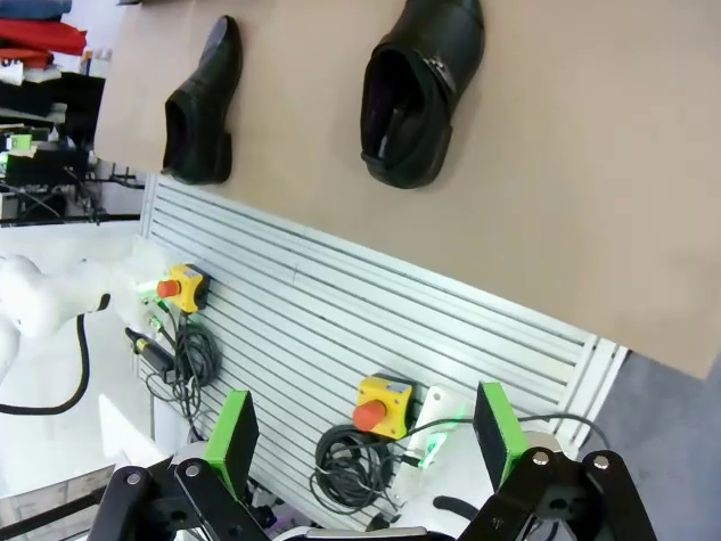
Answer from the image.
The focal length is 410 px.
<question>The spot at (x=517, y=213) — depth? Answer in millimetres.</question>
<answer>396 millimetres</answer>
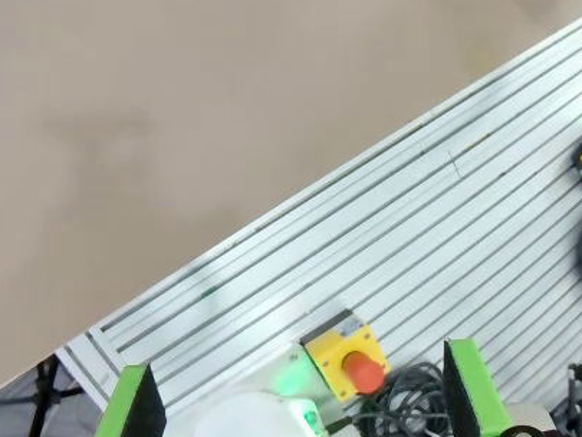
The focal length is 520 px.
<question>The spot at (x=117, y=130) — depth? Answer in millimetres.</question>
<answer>390 millimetres</answer>
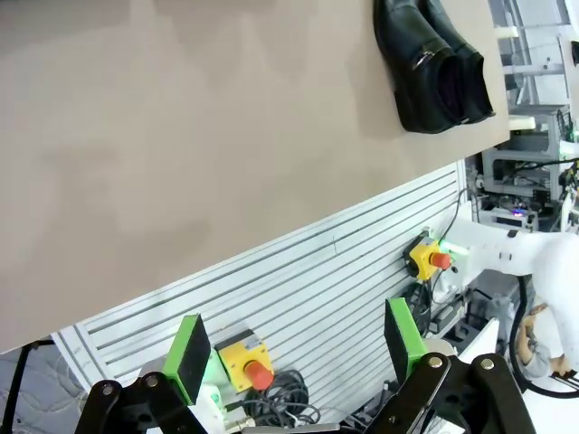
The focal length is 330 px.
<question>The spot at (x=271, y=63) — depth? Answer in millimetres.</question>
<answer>359 millimetres</answer>
